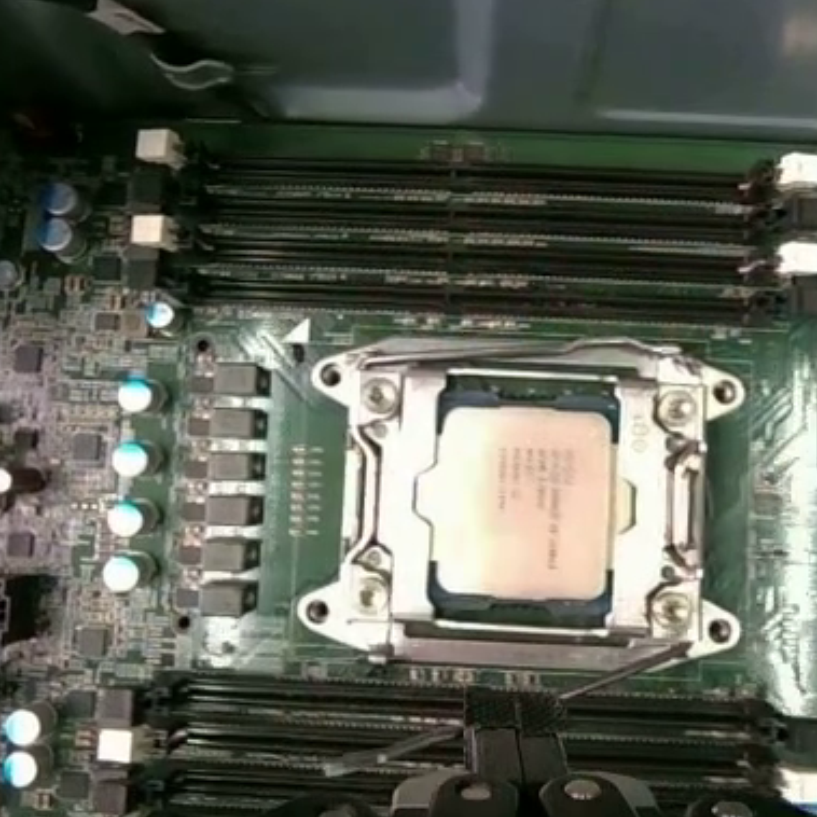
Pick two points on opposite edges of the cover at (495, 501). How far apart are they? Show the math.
Real size ≈ 8.2 cm
Edges: (345, 499), (701, 506)
Apparent size = √((701 − 345)² + (506 − 499)²) = 356 px
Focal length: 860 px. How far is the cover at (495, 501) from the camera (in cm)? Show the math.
Depth = focal length × real size / apparent size = 860 × 8.2 / 356 = 19.8 cm
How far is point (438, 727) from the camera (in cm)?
19.5
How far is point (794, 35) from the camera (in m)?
0.165
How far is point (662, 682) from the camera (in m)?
0.198
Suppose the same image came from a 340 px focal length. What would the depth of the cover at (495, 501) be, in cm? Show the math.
Depth = focal length × real size / apparent size = 340 × 8.2 / 356 = 7.8 cm
